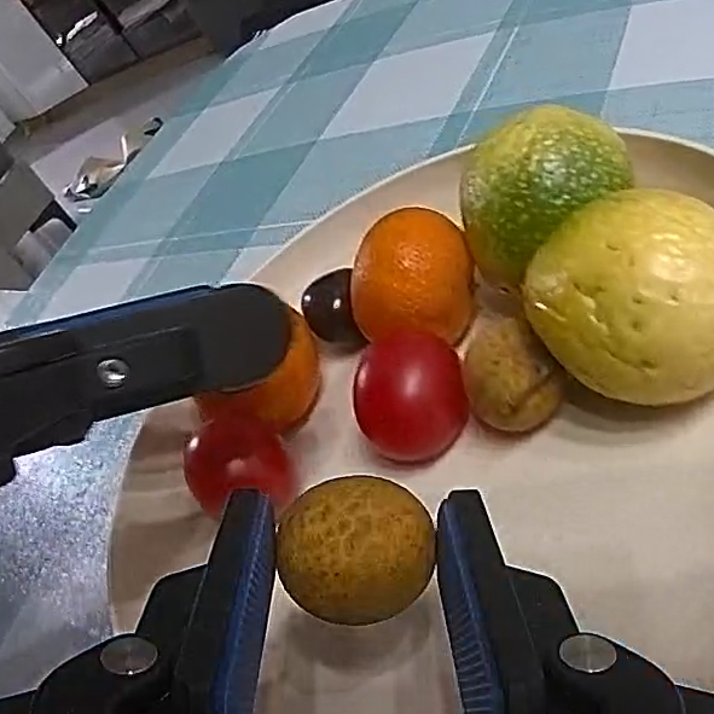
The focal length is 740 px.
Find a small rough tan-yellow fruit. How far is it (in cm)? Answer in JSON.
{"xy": [353, 550], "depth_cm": 11.4}
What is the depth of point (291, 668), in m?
0.152
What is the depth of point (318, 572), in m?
0.114
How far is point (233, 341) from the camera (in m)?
0.149
